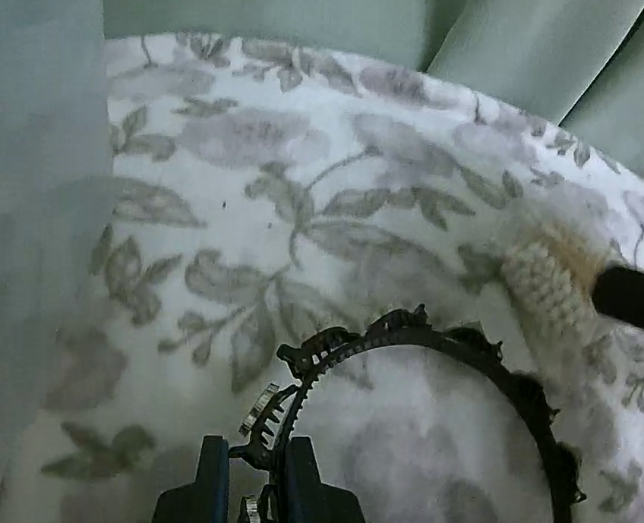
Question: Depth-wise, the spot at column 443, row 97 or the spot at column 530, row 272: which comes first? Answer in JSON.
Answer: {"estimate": "spot at column 530, row 272"}

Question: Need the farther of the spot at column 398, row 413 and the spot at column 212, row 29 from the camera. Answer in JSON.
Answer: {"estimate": "spot at column 212, row 29"}

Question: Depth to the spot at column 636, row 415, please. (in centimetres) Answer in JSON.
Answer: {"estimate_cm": 18.2}

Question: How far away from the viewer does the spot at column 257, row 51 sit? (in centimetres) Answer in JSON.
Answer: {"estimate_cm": 25.9}

